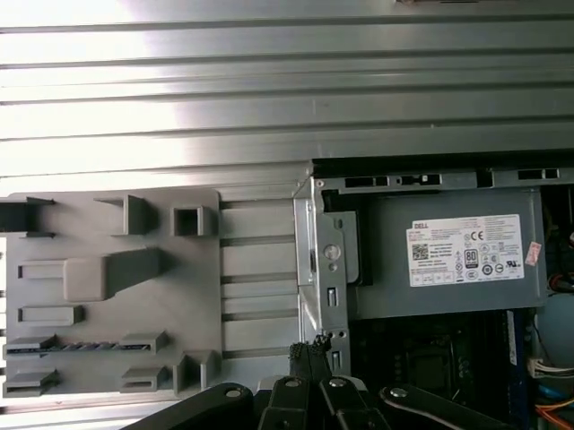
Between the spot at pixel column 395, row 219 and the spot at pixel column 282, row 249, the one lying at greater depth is the spot at pixel column 282, row 249.
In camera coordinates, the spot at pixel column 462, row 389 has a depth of 37.0 centimeters.
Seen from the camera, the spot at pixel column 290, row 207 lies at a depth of 38.3 centimeters.
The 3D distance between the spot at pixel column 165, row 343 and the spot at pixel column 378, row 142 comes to 31.0 centimeters.
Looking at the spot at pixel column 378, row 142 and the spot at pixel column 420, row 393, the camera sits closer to the spot at pixel column 420, row 393.
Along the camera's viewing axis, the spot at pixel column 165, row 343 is 36.5 centimeters out.
